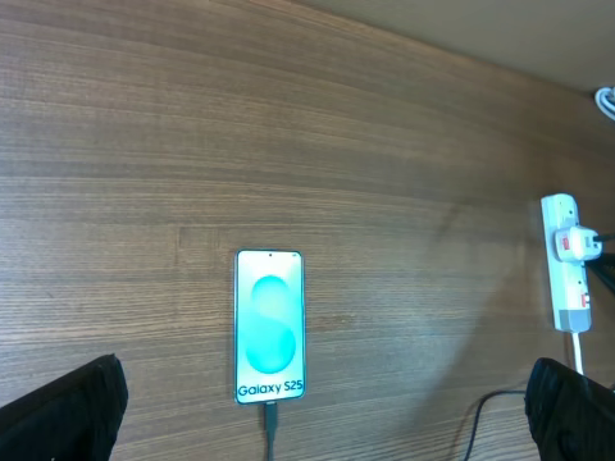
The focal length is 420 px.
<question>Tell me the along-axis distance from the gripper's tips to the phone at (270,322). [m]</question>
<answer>0.257 m</answer>
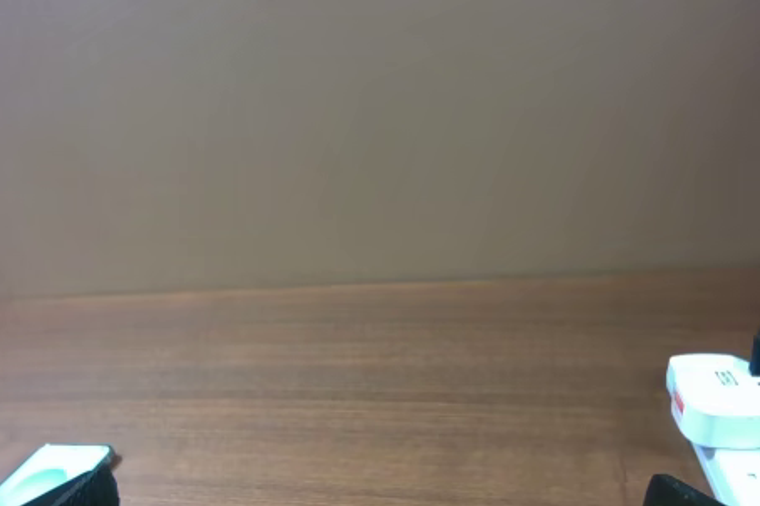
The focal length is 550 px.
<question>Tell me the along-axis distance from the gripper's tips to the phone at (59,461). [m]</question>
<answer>0.245 m</answer>
